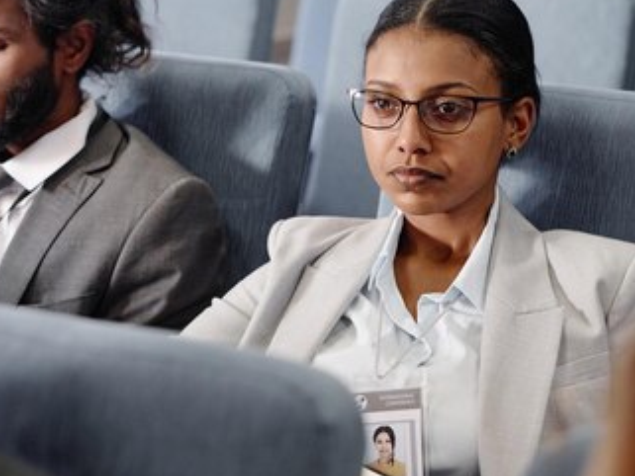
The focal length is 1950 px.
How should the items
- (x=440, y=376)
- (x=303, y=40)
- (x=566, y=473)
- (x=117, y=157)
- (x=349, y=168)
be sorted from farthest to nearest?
1. (x=303, y=40)
2. (x=349, y=168)
3. (x=117, y=157)
4. (x=440, y=376)
5. (x=566, y=473)

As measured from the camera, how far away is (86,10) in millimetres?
2853

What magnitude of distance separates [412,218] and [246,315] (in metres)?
0.23

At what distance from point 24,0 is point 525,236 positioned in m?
0.86

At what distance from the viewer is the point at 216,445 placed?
1248 mm

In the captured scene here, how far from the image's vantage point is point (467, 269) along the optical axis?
230 cm

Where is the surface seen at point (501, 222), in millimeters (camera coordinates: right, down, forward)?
(222, -19, 2353)

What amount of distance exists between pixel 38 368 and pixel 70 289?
1.24 meters

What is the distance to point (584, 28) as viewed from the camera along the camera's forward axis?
325 cm

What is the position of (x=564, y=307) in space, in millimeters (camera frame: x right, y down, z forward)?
(286, 80, 2256)

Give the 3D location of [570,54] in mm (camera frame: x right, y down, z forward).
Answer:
(423, -307, 3263)

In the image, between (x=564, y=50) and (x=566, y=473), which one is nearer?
(x=566, y=473)

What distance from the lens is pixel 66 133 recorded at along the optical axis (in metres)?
2.70

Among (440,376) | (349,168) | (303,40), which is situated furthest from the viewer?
(303,40)

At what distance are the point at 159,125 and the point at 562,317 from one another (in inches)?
33.3

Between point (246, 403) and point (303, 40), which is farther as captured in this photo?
point (303, 40)

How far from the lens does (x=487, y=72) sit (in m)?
2.42

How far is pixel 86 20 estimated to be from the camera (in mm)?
2840

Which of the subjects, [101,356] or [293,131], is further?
[293,131]

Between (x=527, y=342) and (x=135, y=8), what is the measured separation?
102 cm

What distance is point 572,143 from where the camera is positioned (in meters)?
2.47

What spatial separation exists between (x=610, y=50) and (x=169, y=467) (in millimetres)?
2098

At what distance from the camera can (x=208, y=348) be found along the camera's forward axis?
51.3 inches
